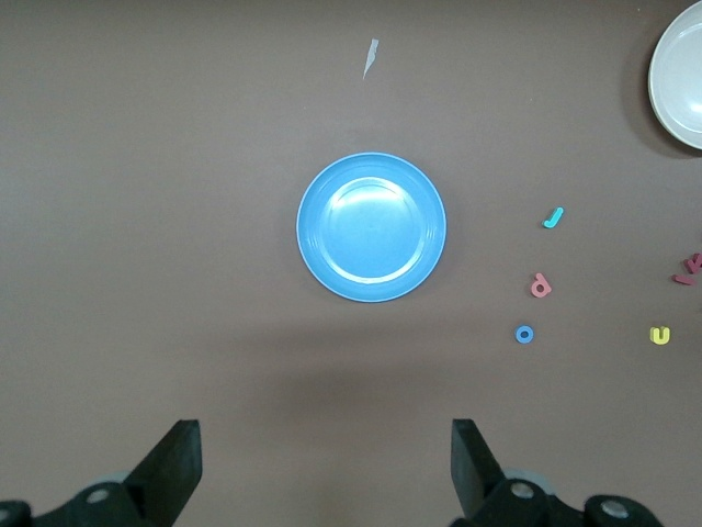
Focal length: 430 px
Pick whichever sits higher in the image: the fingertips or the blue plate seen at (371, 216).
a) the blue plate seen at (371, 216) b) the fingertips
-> a) the blue plate seen at (371, 216)
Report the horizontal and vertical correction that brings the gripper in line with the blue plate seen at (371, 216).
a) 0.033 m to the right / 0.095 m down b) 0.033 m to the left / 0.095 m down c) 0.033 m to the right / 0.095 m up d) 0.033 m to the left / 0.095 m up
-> c) 0.033 m to the right / 0.095 m up
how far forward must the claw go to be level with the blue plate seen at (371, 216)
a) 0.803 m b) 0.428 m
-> b) 0.428 m
